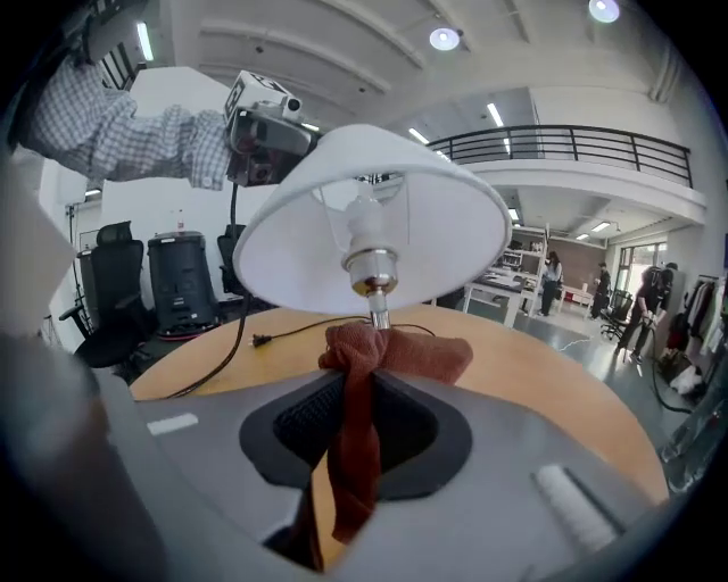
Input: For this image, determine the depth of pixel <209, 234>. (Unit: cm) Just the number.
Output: 153.7
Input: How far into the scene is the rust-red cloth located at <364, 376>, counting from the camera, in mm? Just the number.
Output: 98
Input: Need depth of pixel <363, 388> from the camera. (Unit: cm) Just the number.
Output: 9.7
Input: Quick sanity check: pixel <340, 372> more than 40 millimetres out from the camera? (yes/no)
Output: yes
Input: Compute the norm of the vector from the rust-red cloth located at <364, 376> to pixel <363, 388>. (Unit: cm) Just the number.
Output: 0.7
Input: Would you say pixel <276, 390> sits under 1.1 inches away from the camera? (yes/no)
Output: no
